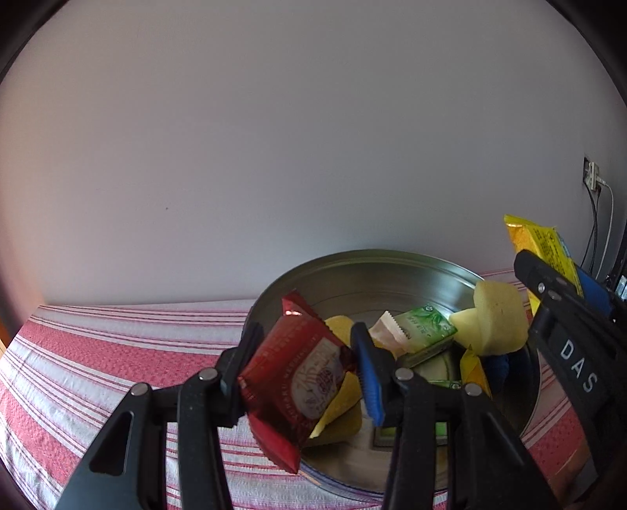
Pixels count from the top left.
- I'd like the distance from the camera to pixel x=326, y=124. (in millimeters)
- Depth: 232 mm.
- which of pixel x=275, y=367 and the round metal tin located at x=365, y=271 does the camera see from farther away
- the round metal tin located at x=365, y=271
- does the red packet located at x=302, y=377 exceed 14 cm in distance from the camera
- No.
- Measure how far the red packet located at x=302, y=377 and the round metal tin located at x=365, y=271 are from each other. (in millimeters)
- Somewhere around 227 mm.
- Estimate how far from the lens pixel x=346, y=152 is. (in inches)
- Close to 9.8 in.
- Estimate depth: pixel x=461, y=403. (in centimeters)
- Close to 6.1 cm.
